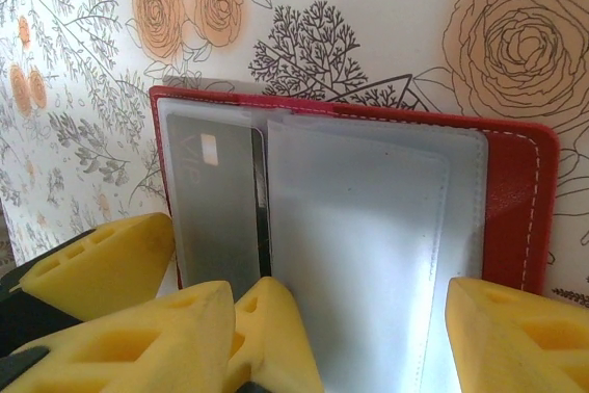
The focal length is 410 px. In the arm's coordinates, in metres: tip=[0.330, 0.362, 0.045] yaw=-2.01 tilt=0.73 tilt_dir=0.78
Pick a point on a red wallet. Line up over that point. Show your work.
Red wallet: at (523, 158)
Where the gripper would land: (393, 259)
Offset right in the picture ≈ 0.030 m
Offset up in the picture ≈ 0.032 m
Picture right, in the arm's axes = (cos(yaw), sin(yaw)) = (cos(-2.01), sin(-2.01)) = (-0.425, -0.905)
Picture up, in the arm's axes = (-sin(yaw), cos(yaw)) = (0.905, -0.425)
Move = offset right × picture right + offset up × picture up = 0.030 × (-0.425, -0.905) + 0.032 × (0.905, -0.425) = (0.016, -0.041) m
Goal = tip + move = (0.330, 0.362) + (0.016, -0.041) = (0.346, 0.321) m
Distance to move = √(0.016² + (-0.041)²) = 0.044 m
Lined up already (within 0.02 m)? 0.044 ≥ 0.02, so no
